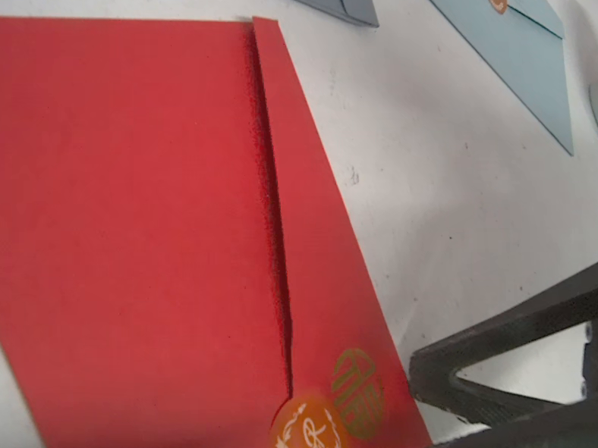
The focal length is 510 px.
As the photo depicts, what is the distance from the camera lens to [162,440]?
0.107 metres

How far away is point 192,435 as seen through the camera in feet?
0.369

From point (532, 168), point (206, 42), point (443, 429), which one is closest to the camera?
point (206, 42)

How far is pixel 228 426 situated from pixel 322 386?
0.116ft

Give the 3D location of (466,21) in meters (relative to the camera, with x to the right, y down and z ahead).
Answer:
(0.090, -0.101, 0.294)

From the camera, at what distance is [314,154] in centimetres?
17.1

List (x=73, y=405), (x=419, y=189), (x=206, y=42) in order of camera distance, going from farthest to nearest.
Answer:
(x=419, y=189), (x=206, y=42), (x=73, y=405)

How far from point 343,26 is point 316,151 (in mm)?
61

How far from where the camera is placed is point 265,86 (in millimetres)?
163

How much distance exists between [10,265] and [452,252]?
175 mm

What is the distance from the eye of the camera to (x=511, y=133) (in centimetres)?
30.2

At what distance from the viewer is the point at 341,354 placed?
15.5 centimetres

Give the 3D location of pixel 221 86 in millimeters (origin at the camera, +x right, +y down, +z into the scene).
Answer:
(-22, -36, 151)

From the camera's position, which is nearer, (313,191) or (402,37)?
(313,191)

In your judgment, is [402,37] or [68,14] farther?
[402,37]

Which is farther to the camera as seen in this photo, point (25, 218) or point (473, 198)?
point (473, 198)

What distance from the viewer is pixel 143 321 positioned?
0.112m

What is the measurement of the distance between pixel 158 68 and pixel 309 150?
55mm

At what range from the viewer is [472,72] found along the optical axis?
11.26 inches

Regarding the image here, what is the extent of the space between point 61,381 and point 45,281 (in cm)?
1.9

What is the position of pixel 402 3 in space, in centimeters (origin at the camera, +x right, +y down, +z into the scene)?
(4.7, -9.3, 24.8)

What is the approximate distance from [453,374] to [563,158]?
0.811 ft

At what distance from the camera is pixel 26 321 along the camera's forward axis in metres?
0.095
